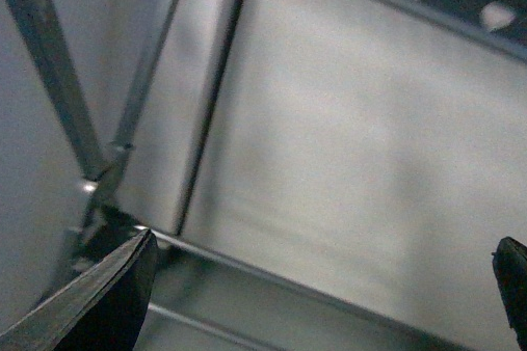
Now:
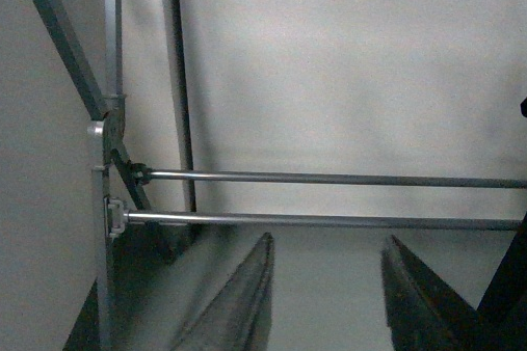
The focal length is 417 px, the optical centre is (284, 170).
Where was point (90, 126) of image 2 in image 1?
[81, 182]
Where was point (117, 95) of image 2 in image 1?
[124, 149]
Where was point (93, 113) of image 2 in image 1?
[86, 172]
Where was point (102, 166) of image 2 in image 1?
[77, 229]
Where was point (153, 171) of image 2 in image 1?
[137, 225]
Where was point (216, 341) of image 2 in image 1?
on the gripper
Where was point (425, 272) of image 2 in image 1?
on the gripper
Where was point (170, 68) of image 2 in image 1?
[200, 108]
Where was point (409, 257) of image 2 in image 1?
on the gripper
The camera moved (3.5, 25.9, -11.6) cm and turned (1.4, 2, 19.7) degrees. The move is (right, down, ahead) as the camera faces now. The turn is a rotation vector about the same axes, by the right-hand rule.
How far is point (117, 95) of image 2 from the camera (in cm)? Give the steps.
In image 1: (124, 149)
Lens distortion: small
Without the rotation = (124, 149) rotated by (-1.4, -2, -19.7) degrees = (111, 217)
Parallax in y = 217 − 95 = 122 px
Pixels from centre = 217 − 170 = 47 px
Depth = (focal length × move down − pixels from centre × move ahead) / parallax = (417 × 25.9 − 47 × (-11.6)) / 122 = (10800.3 − (-545.2)) / 122 = 11345.5 / 122 = 93.0 cm
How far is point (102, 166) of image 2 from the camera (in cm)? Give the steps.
In image 1: (77, 229)
Lens distortion: small
Without the rotation = (77, 229) rotated by (-1.4, -2, -19.7) degrees = (92, 311)
Parallax in y = 311 − 166 = 145 px
Pixels from centre = 311 − 170 = 141 px
Depth = (focal length × move down − pixels from centre × move ahead) / parallax = (417 × 25.9 − 141 × (-11.6)) / 145 = (10800.3 − (-1635.6)) / 145 = 12435.9 / 145 = 85.8 cm
